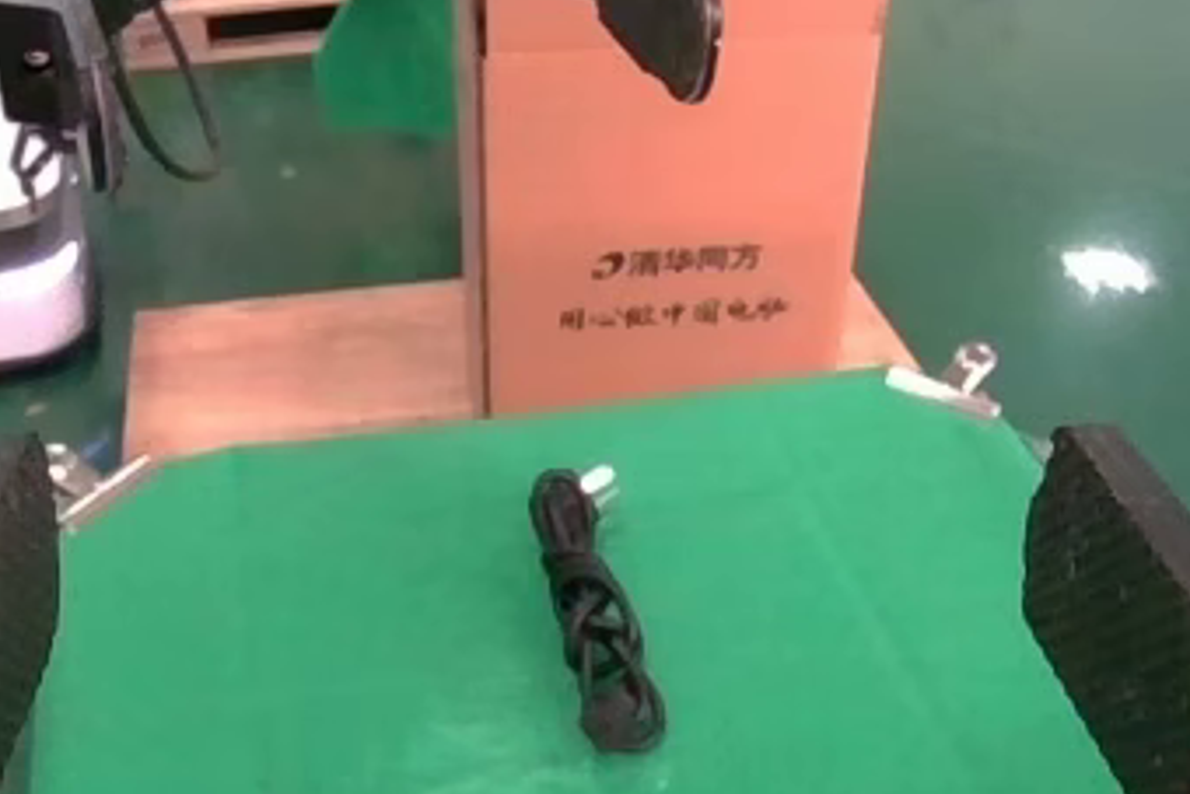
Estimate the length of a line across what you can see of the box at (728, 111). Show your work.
Physical size: about 44.3 cm
Edges: (466, 120), (872, 107)
Apparent size = sqrt((872 - 466)^2 + (120 - 107)^2) = 406 px
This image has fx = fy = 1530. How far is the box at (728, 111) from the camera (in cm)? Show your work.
Depth = focal length * physical size / apparent size = 1530 * 44.3 / 406 = 166.9 cm
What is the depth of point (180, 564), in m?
0.89
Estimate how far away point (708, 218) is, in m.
1.72
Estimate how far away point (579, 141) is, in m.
1.65
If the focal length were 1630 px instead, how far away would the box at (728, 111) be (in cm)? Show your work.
Depth = focal length * physical size / apparent size = 1630 * 44.3 / 406 = 177.9 cm
